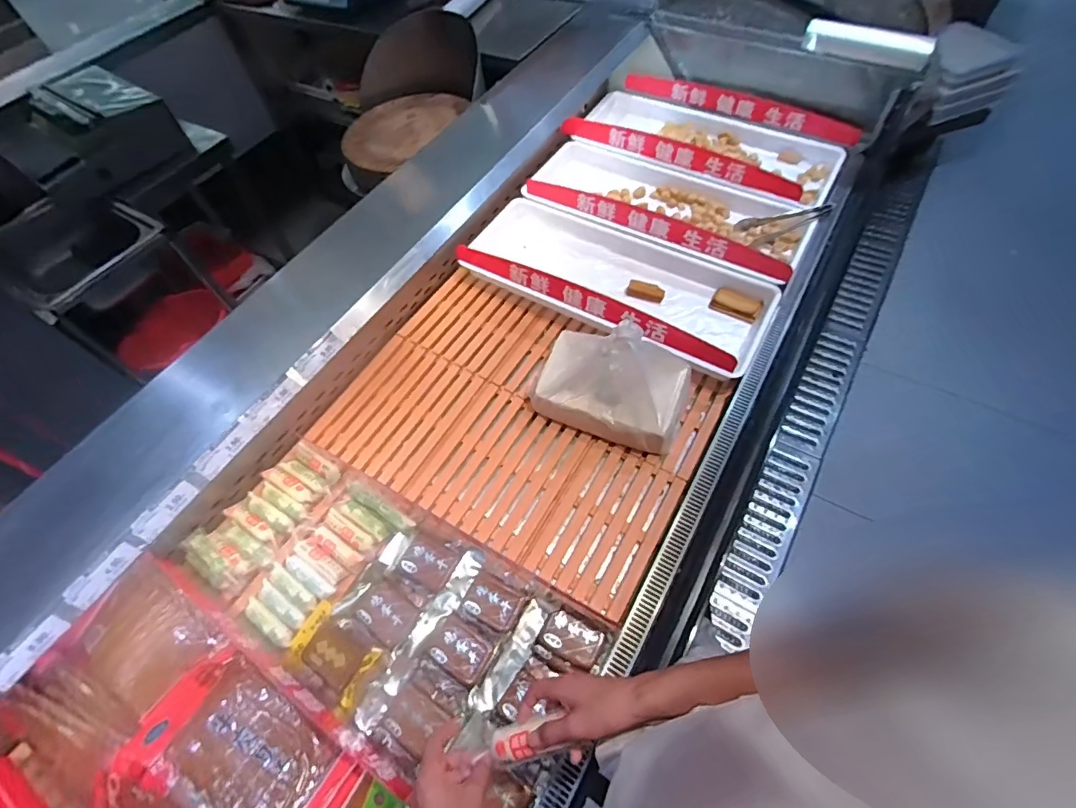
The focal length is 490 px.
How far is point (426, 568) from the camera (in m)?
0.914
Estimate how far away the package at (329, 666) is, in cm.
86.7
